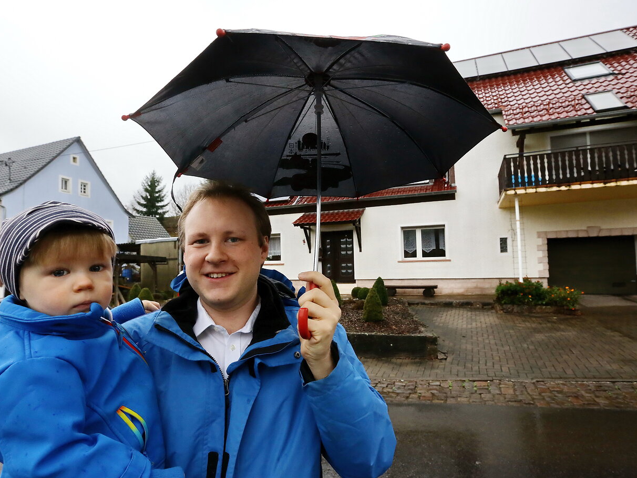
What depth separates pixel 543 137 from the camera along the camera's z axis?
13.2m

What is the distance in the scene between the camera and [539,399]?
4959 millimetres

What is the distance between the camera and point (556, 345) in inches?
291

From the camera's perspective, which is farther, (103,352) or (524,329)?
(524,329)

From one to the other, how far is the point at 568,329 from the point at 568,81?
1061 centimetres

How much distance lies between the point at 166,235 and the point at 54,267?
39453mm

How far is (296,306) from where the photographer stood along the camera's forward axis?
5.20 feet

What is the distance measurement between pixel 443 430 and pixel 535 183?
1026cm

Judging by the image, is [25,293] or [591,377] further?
[591,377]

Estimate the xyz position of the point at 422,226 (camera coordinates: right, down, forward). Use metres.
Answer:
(4.28, -0.50, 14.93)

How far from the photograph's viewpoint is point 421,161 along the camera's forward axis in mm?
1880

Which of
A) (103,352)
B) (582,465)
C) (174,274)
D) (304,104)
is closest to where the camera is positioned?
(103,352)

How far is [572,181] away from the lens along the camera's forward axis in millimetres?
11404

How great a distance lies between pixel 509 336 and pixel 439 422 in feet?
15.7

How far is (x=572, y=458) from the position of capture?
3498 mm

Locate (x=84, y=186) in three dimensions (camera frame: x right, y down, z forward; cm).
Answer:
(-1691, -376, 2728)

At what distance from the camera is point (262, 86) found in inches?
64.5

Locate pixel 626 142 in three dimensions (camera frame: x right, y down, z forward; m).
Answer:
(10.39, -3.26, 12.01)

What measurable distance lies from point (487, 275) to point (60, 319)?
14498 millimetres

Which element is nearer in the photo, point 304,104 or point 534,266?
point 304,104

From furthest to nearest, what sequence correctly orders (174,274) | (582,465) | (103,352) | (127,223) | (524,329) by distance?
(127,223) → (174,274) → (524,329) → (582,465) → (103,352)

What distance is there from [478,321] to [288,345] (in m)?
9.99

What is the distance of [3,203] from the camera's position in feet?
75.9
